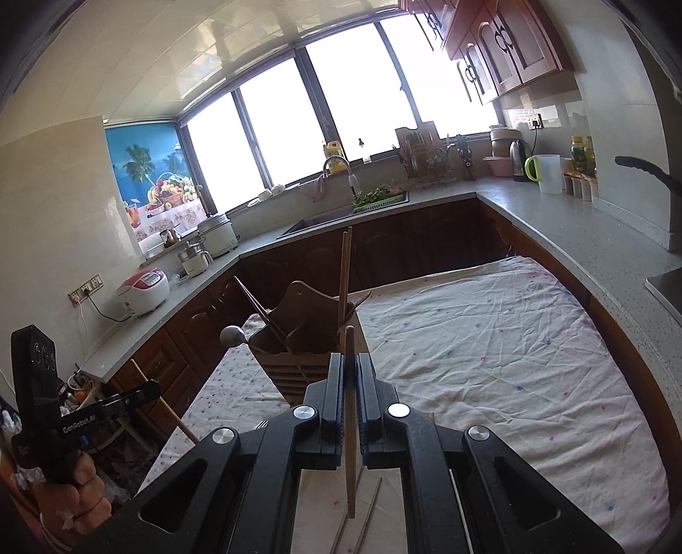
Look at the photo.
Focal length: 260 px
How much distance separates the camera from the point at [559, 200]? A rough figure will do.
67 cm

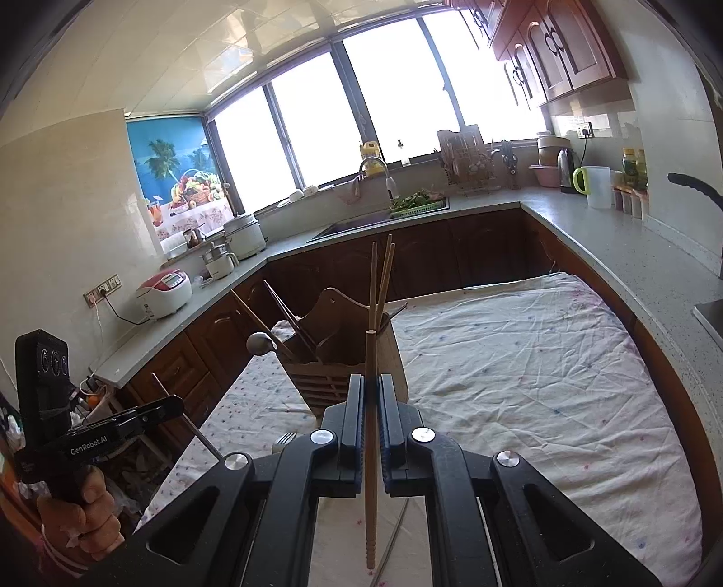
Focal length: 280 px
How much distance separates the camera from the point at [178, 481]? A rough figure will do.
33 cm

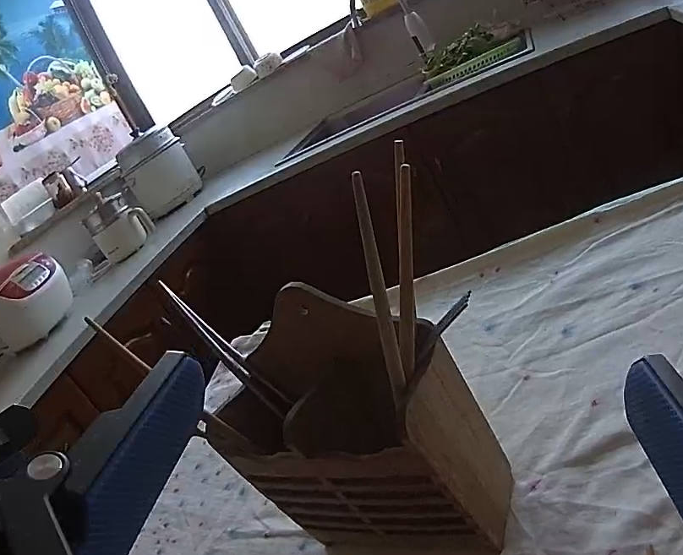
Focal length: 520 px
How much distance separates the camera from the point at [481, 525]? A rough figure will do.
27 cm

